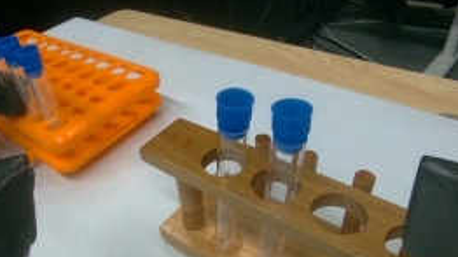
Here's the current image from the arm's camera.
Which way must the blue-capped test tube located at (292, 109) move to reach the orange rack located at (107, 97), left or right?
left
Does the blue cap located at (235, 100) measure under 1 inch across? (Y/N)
Y
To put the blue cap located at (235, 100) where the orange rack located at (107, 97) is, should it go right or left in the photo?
left
